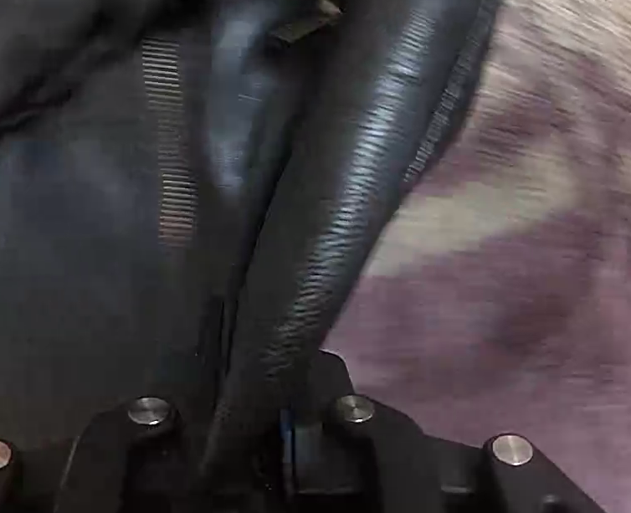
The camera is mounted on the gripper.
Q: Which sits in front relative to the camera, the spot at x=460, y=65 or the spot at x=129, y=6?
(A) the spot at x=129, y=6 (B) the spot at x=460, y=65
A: B
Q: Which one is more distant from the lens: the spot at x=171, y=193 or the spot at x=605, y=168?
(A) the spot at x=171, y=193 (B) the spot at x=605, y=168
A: A
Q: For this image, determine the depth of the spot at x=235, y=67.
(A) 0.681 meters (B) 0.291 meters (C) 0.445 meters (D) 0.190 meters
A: D
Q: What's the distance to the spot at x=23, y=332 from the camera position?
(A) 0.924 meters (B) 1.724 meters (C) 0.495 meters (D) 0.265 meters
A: D
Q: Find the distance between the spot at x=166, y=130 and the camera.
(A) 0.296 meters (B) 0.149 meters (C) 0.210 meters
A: C
